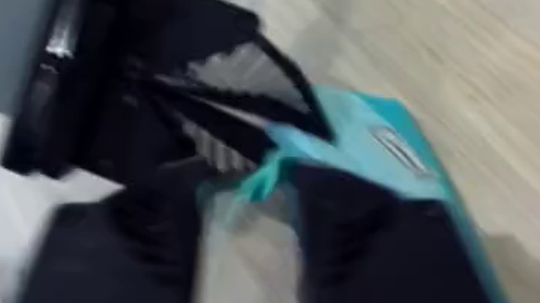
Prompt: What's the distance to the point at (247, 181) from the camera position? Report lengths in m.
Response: 0.231 m

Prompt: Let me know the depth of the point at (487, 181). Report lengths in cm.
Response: 28.6 cm

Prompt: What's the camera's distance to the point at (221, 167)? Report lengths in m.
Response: 0.238 m

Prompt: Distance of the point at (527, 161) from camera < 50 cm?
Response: yes

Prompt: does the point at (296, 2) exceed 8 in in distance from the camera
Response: yes

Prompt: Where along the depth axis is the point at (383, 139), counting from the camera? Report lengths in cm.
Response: 26.7 cm

